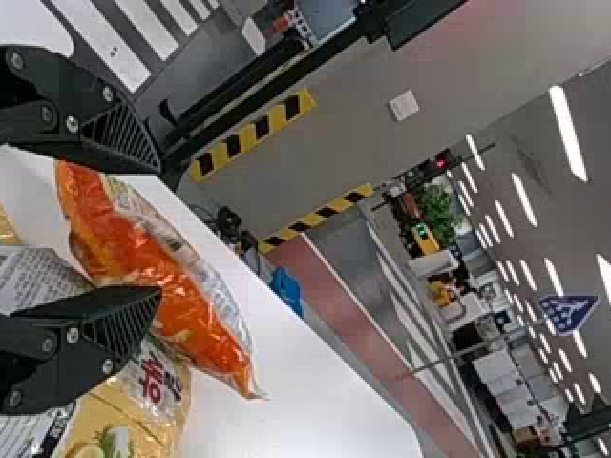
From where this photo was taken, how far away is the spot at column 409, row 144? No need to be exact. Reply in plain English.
The camera's distance to the spot at column 409, row 144 comes out to 7 ft.

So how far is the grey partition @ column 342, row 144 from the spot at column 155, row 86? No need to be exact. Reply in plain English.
From the grey partition @ column 342, row 144 to the spot at column 155, row 86 it is 4 ft.

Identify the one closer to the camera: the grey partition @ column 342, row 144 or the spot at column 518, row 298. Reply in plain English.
Of the grey partition @ column 342, row 144 and the spot at column 518, row 298, the lower depth value goes to the grey partition @ column 342, row 144.

